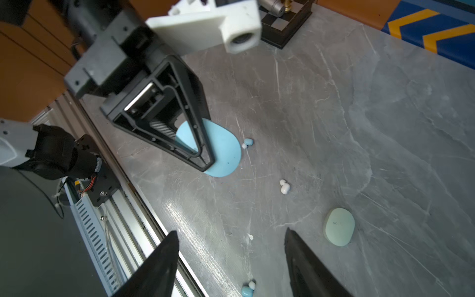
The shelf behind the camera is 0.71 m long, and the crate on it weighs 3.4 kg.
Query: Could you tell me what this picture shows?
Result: A grey tabletop is seen from above with two pale rounded objects and a few tiny pieces on it, a robot arm reaching in from the upper left, and two dark gripper fingers at the bottom edge.
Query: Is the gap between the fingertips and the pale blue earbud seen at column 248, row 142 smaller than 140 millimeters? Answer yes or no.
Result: No
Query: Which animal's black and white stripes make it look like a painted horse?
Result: The zebra
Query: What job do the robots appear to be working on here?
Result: They seem to be sorting or picking up small items scattered on a grey surface.
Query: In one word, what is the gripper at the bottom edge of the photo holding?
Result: Nothing
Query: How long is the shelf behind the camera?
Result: 0.71 m
